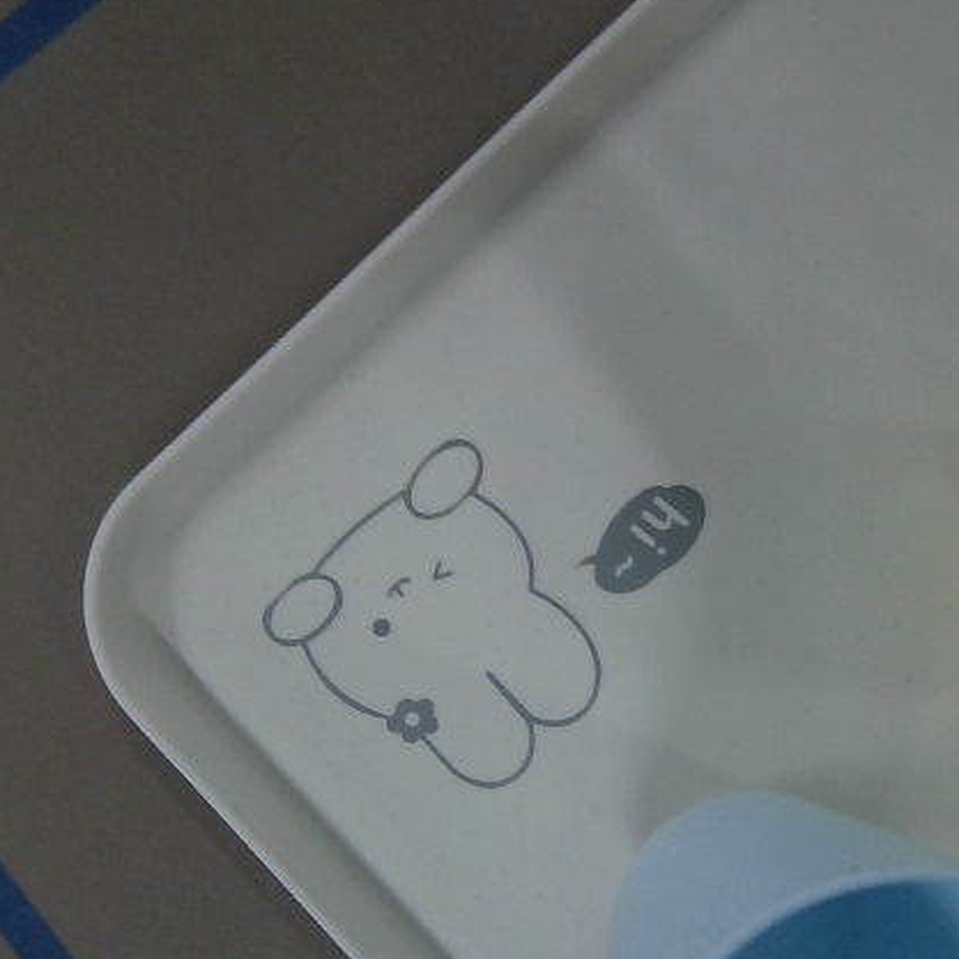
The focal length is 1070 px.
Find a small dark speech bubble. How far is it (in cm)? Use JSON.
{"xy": [651, 534], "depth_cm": 24.3}
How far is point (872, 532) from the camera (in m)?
0.24
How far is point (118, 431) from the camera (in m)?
0.25
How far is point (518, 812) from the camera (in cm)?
24.5
